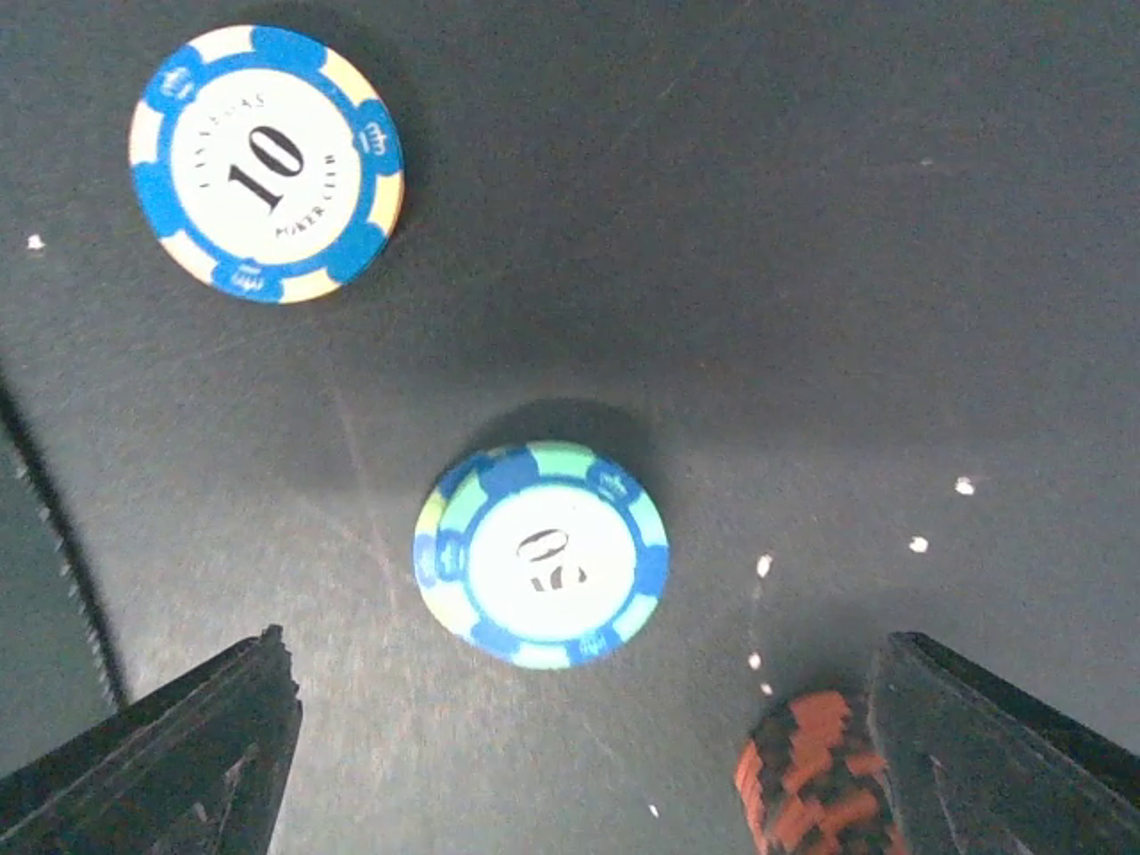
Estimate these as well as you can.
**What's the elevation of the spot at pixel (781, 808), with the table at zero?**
approximately 17 millimeters

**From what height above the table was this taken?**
approximately 119 millimeters

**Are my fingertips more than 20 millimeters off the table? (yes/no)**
yes

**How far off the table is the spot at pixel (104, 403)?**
approximately 0 millimeters

